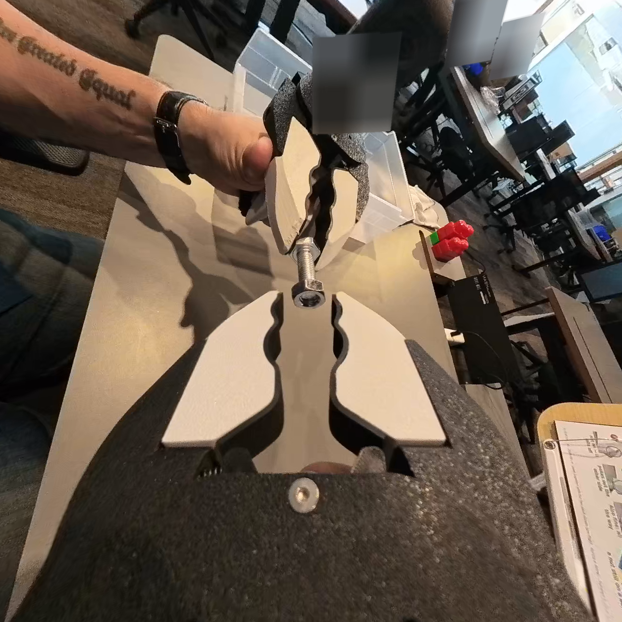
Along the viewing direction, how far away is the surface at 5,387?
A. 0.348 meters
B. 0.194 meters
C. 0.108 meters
A
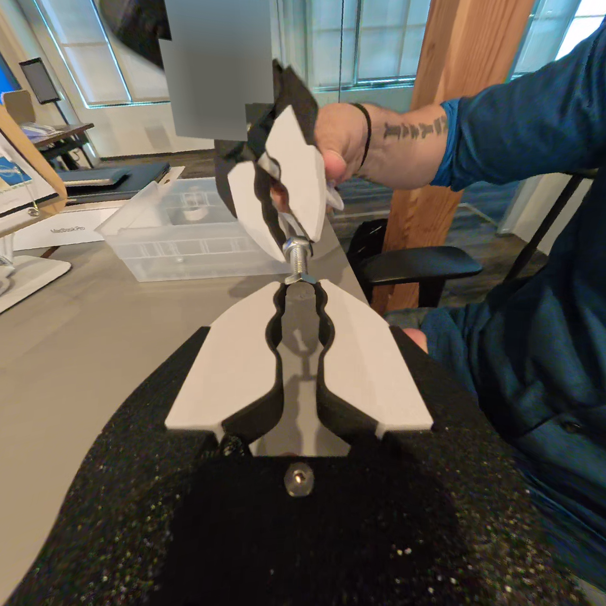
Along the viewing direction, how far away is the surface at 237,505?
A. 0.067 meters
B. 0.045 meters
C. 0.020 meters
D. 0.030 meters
B
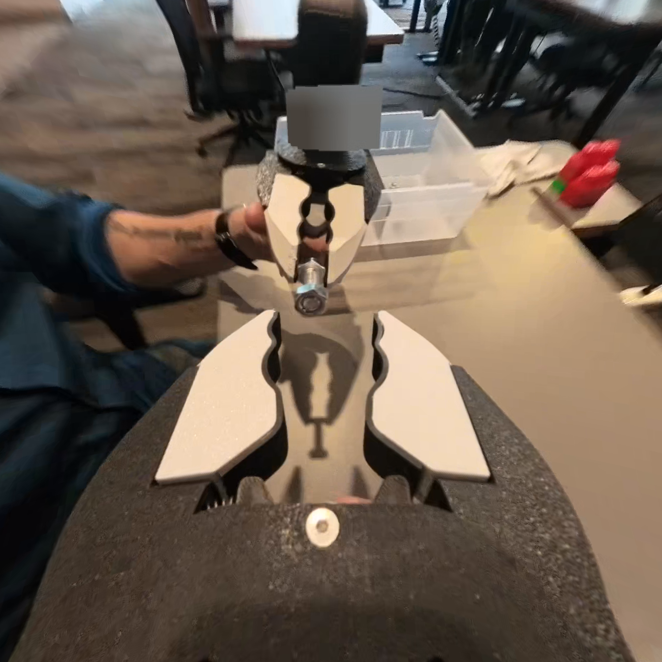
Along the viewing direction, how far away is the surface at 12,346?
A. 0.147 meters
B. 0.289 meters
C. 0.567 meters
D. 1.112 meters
B
